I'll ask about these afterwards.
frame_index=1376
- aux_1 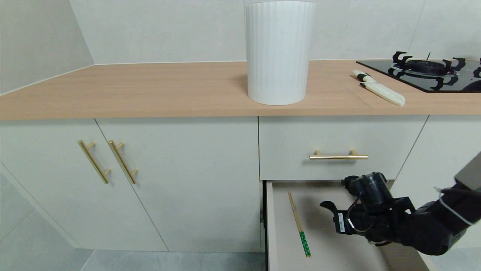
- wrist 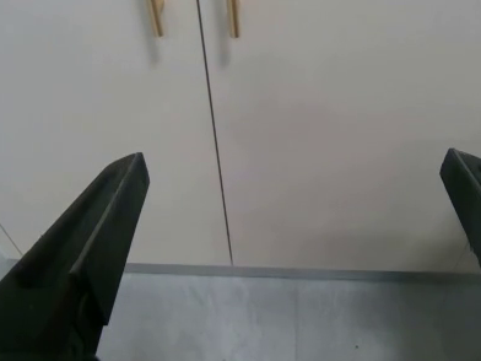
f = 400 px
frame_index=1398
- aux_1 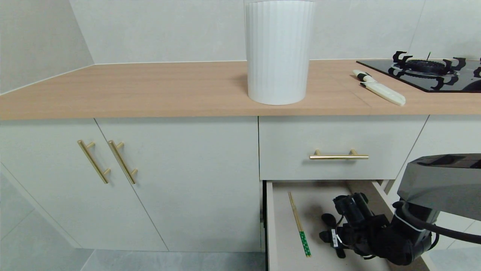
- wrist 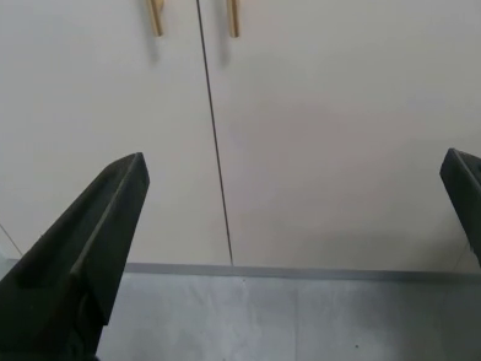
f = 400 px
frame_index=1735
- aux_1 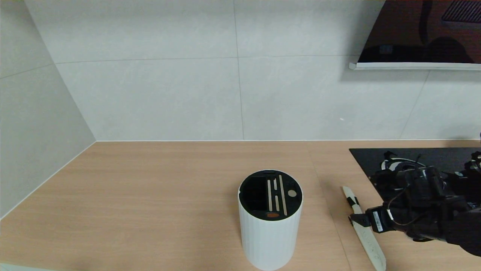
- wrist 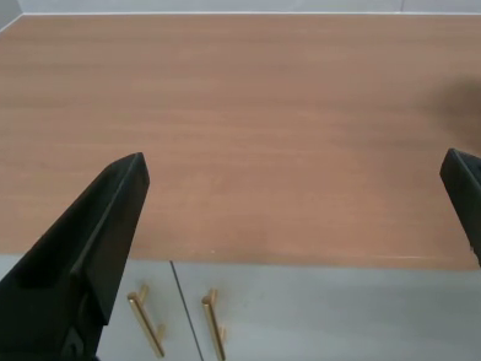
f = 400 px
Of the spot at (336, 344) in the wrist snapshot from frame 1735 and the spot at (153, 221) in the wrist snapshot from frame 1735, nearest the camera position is the spot at (153, 221) in the wrist snapshot from frame 1735.
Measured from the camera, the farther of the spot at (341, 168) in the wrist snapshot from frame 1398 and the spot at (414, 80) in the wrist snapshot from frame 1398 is the spot at (341, 168) in the wrist snapshot from frame 1398.
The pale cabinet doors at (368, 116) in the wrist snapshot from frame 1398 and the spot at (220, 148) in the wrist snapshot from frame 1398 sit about 20.5 cm from each other.
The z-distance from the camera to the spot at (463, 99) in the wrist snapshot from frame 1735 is 53.7 cm.
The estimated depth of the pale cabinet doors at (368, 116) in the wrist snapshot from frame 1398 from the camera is 49.7 cm.
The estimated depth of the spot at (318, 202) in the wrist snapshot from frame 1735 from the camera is 40.3 cm.
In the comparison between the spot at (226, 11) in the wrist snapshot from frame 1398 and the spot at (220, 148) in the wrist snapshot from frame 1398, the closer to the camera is the spot at (226, 11) in the wrist snapshot from frame 1398.
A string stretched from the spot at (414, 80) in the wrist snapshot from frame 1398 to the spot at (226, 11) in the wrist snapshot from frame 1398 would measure 23.2 cm.
